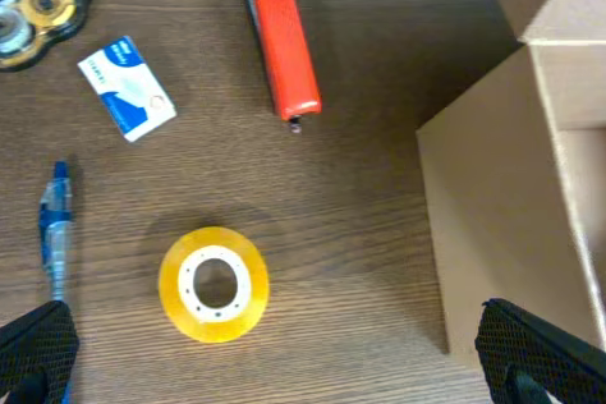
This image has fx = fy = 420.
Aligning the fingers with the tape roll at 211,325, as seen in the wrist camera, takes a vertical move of 8cm down.
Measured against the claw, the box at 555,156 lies right.
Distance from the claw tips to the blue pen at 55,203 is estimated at 17cm.
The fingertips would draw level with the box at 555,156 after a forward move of 7cm.
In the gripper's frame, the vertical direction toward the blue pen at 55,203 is down.
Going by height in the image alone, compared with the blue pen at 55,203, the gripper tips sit lower.
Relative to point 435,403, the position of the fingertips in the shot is higher.
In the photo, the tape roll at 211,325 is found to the left of the gripper.
